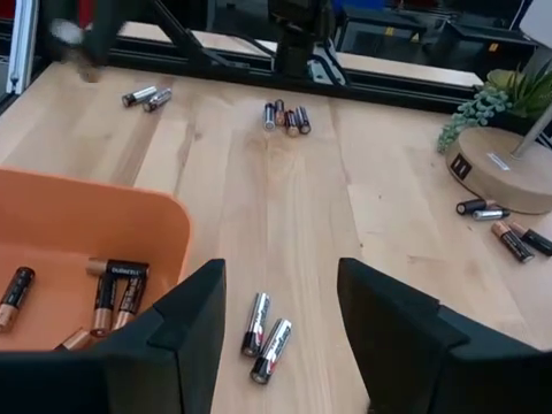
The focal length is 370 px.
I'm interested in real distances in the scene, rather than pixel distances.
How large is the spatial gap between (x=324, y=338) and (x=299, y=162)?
0.736 feet

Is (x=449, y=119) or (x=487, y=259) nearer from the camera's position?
(x=487, y=259)

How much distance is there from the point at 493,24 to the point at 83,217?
266.9 cm

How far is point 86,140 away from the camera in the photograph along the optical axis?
41.3 cm

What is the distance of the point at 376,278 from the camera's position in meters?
0.094

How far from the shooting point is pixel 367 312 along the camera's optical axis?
0.287ft

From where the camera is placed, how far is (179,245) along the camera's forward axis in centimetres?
27.3

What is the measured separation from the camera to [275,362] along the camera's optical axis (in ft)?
0.875

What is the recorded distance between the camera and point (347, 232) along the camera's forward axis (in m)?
0.384

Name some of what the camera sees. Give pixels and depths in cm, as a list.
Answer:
- orange tray [15, 219]: 28.7 cm

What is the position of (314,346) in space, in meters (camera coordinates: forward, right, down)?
(0.288, 0.029, 0.107)

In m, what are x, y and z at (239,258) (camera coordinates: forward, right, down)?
(0.335, -0.033, 0.046)

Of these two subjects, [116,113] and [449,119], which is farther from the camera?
[449,119]

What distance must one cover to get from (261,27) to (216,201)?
0.333 m

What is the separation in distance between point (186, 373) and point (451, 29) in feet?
8.139

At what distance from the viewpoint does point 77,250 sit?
0.302 metres

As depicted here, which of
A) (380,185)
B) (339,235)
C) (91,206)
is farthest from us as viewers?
(380,185)

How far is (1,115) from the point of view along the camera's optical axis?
41.9 centimetres
